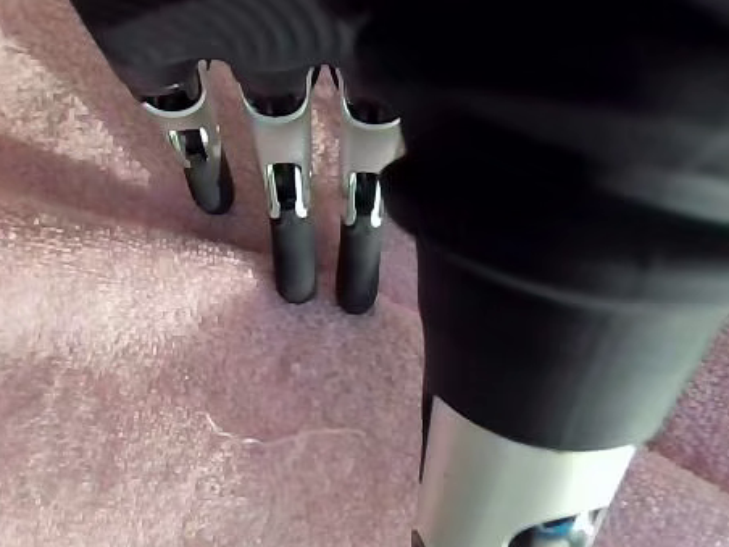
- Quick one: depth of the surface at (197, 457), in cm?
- 14.8 cm
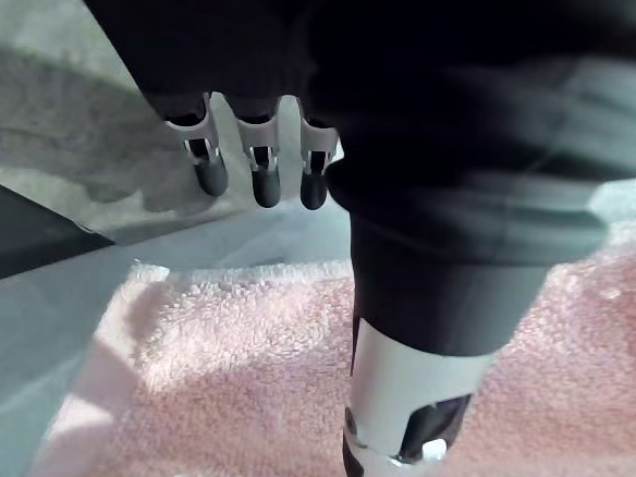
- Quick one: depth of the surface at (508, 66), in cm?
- 4.1 cm
